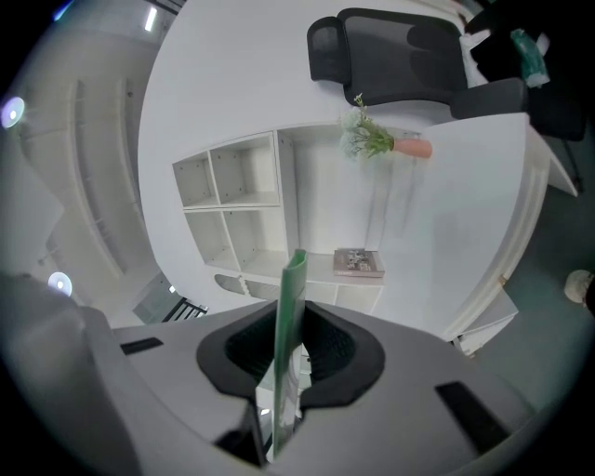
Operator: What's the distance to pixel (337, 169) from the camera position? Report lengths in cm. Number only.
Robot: 66.6
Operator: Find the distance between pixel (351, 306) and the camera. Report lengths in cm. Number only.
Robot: 84.2
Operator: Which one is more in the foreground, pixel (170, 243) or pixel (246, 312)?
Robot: pixel (246, 312)
